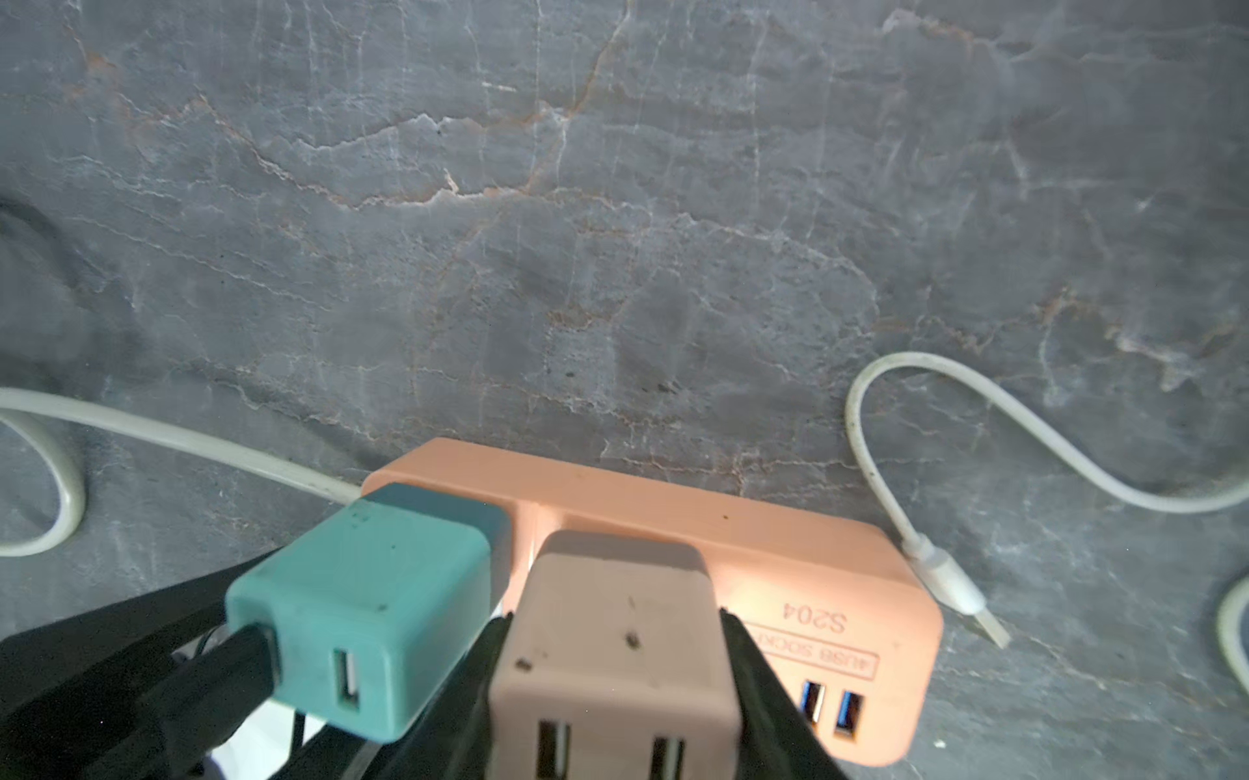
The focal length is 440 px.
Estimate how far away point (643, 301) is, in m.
0.134
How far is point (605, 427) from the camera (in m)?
0.143
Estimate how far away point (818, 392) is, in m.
0.128
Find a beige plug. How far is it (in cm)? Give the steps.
Location: (609, 675)
Edge pixels: (498, 657), (728, 657)
Apparent size = 728 − 498 = 230 px
Physical size ≈ 3.7 cm
Distance = focal length × physical size / apparent size = 440 × 3.7 / 230 = 7.1 cm
